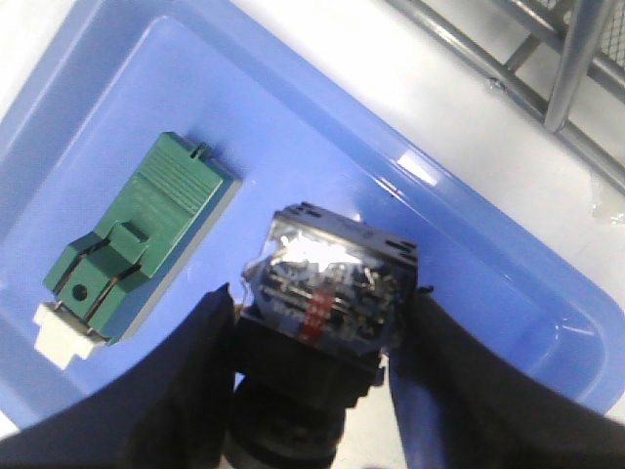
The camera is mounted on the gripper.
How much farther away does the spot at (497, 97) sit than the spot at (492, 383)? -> The spot at (497, 97) is farther by 0.181 meters.
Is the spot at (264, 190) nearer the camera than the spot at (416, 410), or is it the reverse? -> Going with the spot at (416, 410).
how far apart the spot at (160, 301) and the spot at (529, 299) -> The distance is about 0.205 meters.
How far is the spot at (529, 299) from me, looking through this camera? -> Looks like 0.248 meters.
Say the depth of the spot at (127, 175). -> It's about 0.280 meters away.
